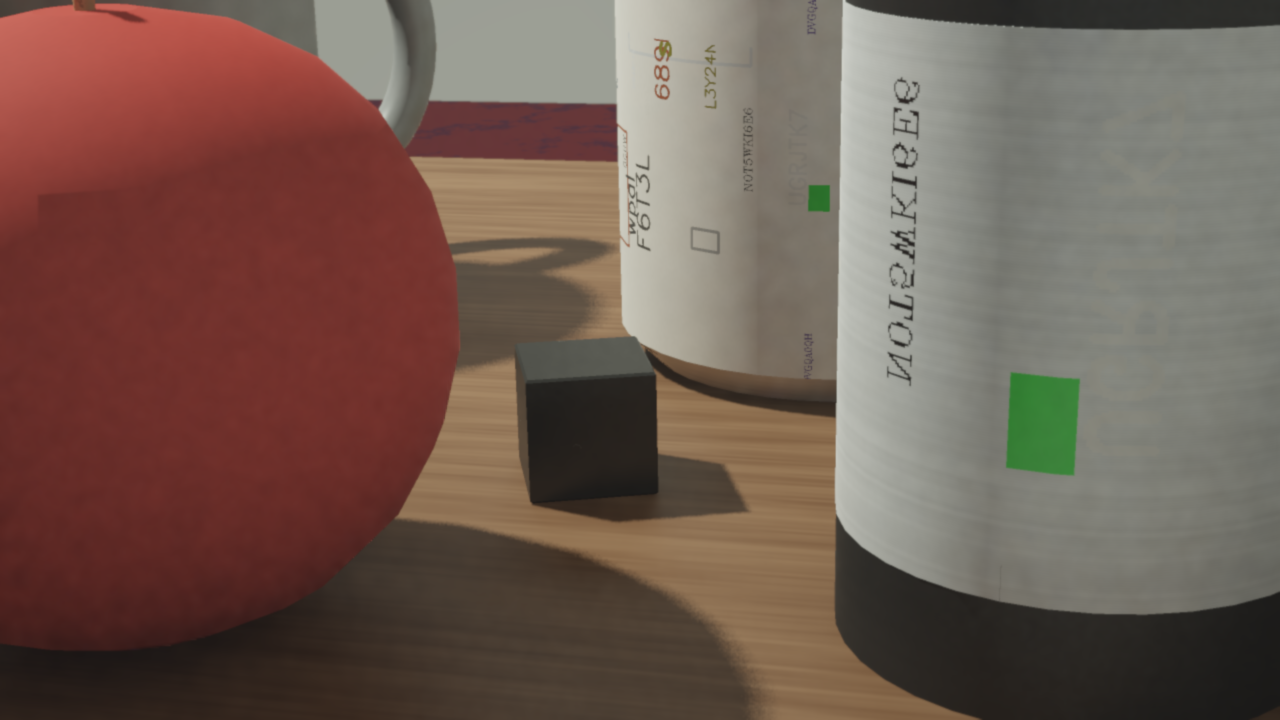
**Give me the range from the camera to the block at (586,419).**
About 25.8 centimetres.

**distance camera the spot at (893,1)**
I'd estimate 18.4 centimetres.

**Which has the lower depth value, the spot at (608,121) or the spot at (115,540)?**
That would be the spot at (115,540).

